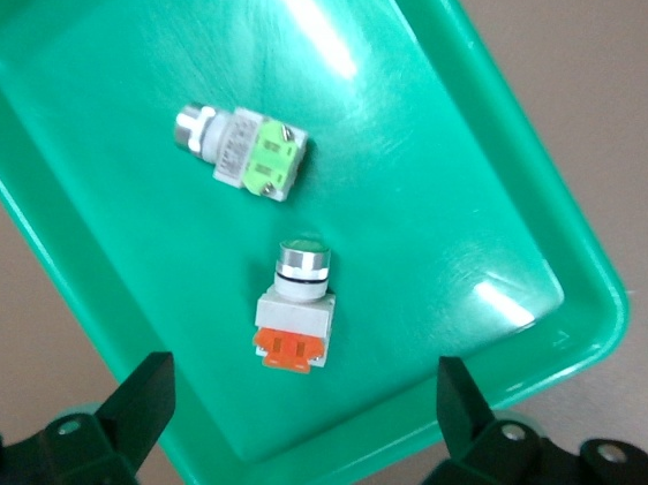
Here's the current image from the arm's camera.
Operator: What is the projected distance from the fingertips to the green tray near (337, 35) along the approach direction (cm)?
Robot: About 8.0 centimeters.
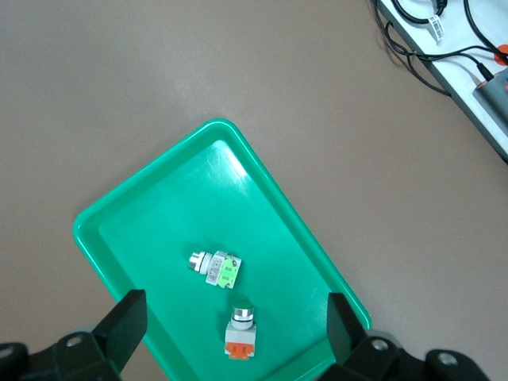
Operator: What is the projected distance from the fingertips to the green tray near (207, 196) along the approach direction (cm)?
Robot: About 24.6 centimeters.
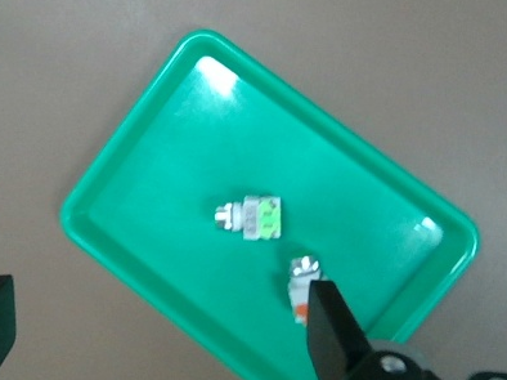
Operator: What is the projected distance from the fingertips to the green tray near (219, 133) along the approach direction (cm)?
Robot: About 34.1 centimeters.
